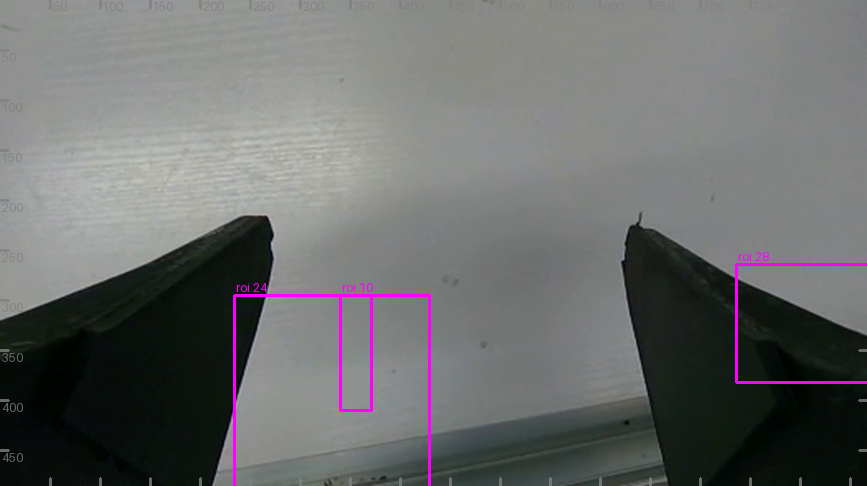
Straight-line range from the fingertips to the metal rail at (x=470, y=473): 26.7 cm.
